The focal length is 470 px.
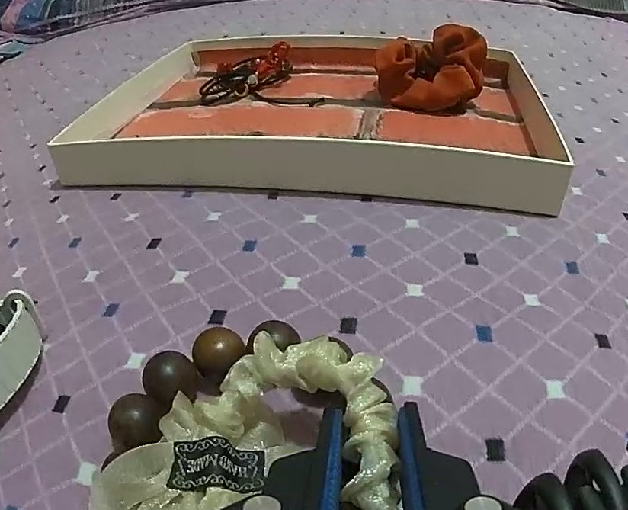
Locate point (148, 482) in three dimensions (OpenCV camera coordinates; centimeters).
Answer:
(-4.5, 5.8, 10.8)

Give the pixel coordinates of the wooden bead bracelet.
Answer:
[170,378]

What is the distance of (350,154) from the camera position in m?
0.24

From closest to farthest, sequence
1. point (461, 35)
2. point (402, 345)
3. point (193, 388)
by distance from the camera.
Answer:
point (193, 388) → point (402, 345) → point (461, 35)

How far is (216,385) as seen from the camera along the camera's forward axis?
153mm

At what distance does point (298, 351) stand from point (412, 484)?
0.176 ft

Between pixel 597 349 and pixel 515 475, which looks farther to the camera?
pixel 597 349

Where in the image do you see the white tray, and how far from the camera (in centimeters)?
(304, 175), 25.9 centimeters

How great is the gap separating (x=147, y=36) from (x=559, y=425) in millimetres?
830

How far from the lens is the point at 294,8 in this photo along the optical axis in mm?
784

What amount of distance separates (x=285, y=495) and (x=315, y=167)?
199mm

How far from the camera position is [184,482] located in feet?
0.35

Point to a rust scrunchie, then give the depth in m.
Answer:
(432, 70), 0.351 m

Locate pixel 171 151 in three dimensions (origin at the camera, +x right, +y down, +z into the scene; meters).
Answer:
(-0.085, -0.062, 0.266)

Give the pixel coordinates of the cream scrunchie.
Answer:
[287,419]

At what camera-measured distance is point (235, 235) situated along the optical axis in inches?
9.29

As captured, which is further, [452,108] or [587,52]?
[587,52]

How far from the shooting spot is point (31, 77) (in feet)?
2.10

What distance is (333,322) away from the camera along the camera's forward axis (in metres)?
0.18

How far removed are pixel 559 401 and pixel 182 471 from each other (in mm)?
127

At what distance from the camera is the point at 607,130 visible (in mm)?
326
